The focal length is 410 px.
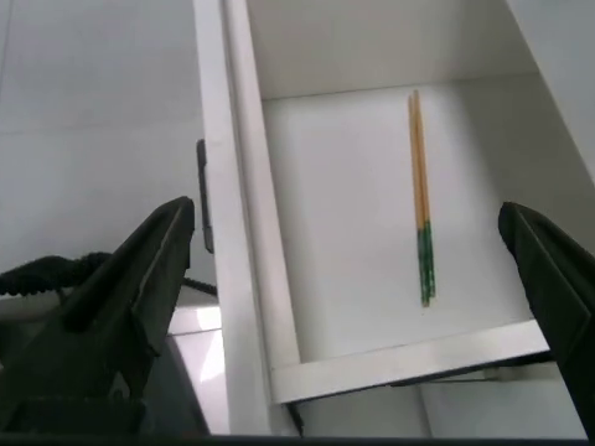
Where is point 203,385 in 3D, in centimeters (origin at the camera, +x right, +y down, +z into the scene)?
(-10.9, 19.1, 48.4)

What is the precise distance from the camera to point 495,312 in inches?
14.48

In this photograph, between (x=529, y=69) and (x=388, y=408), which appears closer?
(x=529, y=69)

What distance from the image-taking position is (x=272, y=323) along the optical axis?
23.0 cm

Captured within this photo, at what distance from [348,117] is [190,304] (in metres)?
0.302

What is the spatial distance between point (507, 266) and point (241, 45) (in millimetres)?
314

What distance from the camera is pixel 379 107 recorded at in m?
0.460

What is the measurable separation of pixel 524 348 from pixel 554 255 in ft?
0.510

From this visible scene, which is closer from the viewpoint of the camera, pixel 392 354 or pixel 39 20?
pixel 392 354

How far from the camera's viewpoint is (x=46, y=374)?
2.70 inches

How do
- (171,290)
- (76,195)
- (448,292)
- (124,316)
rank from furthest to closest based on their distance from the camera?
(76,195) > (448,292) > (171,290) > (124,316)

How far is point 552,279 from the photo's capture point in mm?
92

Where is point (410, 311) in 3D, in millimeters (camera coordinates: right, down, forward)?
(105, 81, 370)

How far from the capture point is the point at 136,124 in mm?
902

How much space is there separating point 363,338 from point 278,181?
0.177 metres

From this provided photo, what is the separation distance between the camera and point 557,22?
0.763ft

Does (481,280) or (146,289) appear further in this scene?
(481,280)

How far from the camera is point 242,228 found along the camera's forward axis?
0.709ft

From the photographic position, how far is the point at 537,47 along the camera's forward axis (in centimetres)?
25.2

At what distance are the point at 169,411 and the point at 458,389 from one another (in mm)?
331

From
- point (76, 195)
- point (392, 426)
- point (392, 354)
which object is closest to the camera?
point (392, 354)

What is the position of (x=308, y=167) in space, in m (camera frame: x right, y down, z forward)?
(0.012, -0.059, 0.429)

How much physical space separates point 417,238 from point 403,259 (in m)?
0.027
